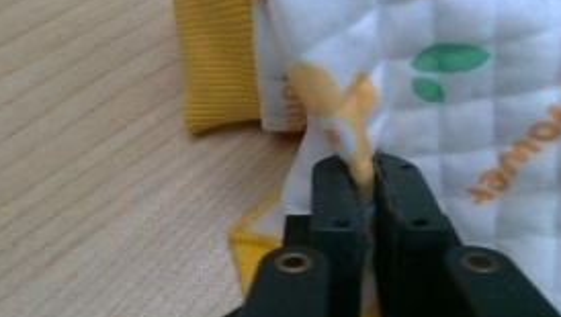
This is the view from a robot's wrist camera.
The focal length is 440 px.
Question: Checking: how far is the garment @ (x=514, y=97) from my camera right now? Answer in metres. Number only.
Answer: 0.080

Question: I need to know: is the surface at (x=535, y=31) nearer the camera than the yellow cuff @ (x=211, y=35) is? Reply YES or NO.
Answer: YES.

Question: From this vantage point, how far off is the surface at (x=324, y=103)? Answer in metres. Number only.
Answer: 0.085

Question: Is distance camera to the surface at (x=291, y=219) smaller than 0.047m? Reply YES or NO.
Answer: NO.

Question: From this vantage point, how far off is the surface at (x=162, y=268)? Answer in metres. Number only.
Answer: 0.112

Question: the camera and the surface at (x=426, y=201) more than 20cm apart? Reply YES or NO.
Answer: NO.

